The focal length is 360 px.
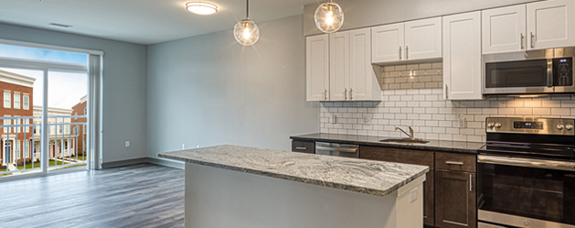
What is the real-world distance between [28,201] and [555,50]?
5.94 m

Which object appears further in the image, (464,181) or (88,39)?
(88,39)

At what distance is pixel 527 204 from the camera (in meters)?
2.61

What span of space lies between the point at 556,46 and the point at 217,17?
4.21 m

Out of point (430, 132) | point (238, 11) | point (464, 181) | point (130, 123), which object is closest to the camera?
point (464, 181)

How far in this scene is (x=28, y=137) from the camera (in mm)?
6551

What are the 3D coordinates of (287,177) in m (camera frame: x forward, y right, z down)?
(2.00, 0.00, 0.35)

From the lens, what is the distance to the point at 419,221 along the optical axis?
6.79 feet

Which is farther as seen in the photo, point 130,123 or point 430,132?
point 130,123

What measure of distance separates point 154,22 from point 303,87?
252 centimetres

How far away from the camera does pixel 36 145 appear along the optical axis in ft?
21.7

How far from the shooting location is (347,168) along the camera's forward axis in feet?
6.94

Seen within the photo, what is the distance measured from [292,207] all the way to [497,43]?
2.25m

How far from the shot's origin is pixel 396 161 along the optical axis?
328 centimetres

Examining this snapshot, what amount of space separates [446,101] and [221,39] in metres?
3.99

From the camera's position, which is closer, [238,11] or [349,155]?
[349,155]

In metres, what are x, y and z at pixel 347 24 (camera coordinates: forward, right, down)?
(4.00, 0.68, -1.01)

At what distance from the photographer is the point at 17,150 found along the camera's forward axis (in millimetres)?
6434

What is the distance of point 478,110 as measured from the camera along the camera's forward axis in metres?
3.29

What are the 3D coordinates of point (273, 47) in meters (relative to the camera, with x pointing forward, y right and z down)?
(5.36, -0.19, -0.98)

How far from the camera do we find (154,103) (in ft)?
25.0

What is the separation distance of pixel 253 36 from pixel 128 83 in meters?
5.41

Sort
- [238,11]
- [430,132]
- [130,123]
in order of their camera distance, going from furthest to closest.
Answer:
[130,123] > [238,11] > [430,132]
